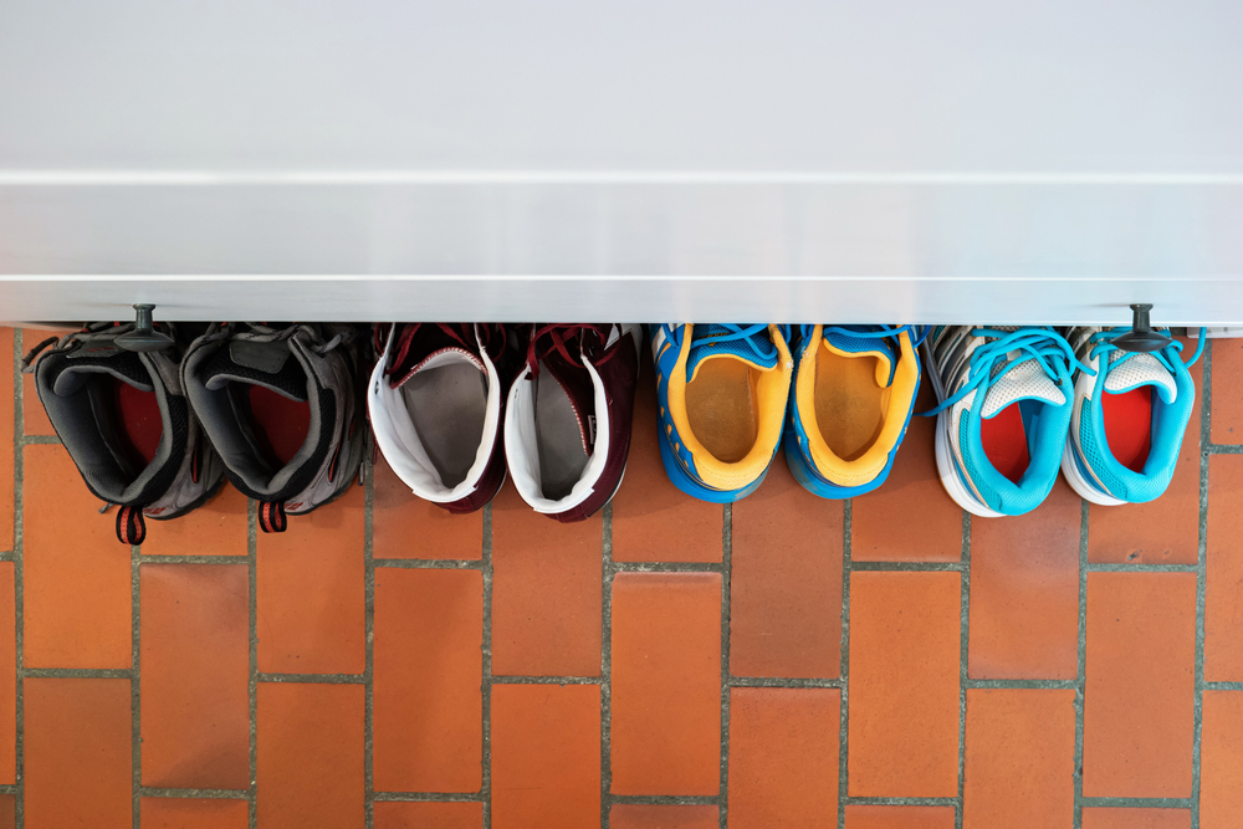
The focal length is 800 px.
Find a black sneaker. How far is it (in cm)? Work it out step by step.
Position in the image: (128, 424)
Opposite edges: (73, 334), (183, 513)
Span in the image = √((183 - 73)² + (513 - 334)²) = 210 px
Actual span ≈ 16.2 cm
Distance = focal length × actual span / span in the image = 800 × 16.2 / 210 = 61.7 cm
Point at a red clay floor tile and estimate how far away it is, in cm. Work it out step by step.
Position in the image: (426, 681)
Opposite edges: (426, 791), (429, 569)
Span in the image = √((429 - 426)² + (791 - 569)²) = 222 px
Actual span ≈ 19.5 cm
Distance = focal length × actual span / span in the image = 800 × 19.5 / 222 = 70.3 cm
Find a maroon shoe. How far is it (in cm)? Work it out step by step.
Position in the image: (572, 416)
Opposite edges: (552, 516), (592, 325)
Span in the image = √((592 - 552)² + (516 - 325)²) = 195 px
Actual span ≈ 15.0 cm
Distance = focal length × actual span / span in the image = 800 × 15.0 / 195 = 61.5 cm
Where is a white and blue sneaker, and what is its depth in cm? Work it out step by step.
Position in the image: (1001, 413)
Opposite edges: (998, 328), (1001, 515)
Span in the image = √((1001 - 998)² + (515 - 328)²) = 187 px
Actual span ≈ 14.7 cm
Distance = focal length × actual span / span in the image = 800 × 14.7 / 187 = 62.9 cm
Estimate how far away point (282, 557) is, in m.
0.706
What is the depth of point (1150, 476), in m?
0.632
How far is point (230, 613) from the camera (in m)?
0.708
